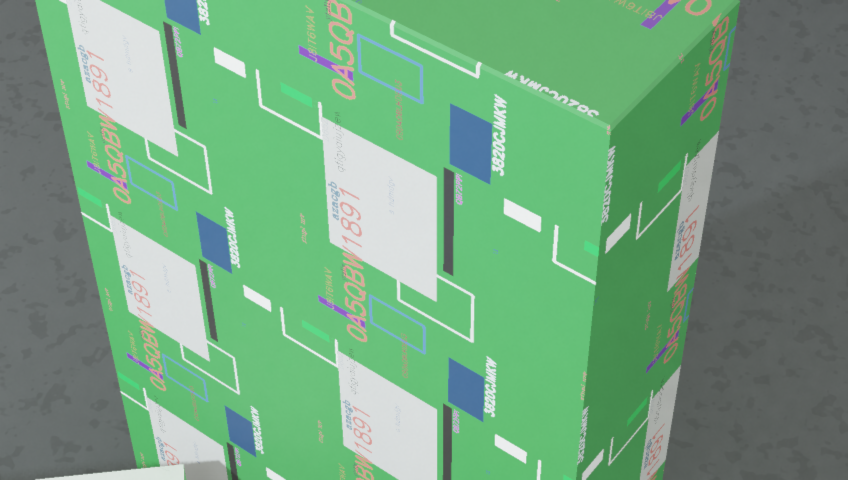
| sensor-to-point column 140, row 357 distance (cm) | 57 |
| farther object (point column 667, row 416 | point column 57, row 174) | point column 57, row 174 |
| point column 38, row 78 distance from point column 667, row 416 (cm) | 44 |
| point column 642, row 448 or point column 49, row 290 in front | point column 642, row 448 |
